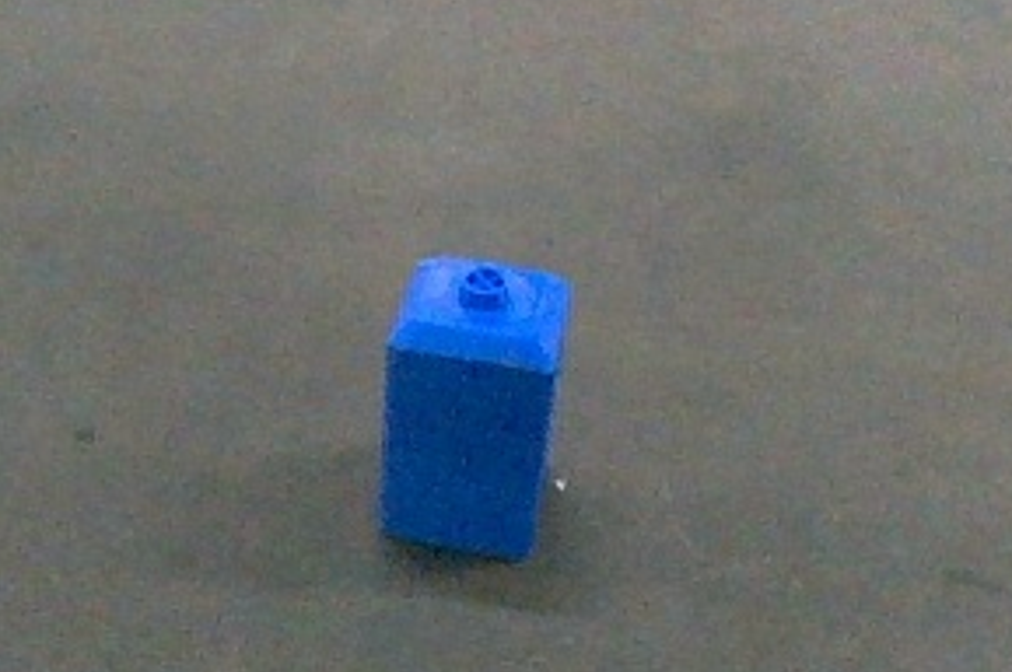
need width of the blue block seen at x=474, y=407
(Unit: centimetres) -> 4.8 cm
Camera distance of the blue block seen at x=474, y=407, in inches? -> 15.0 in
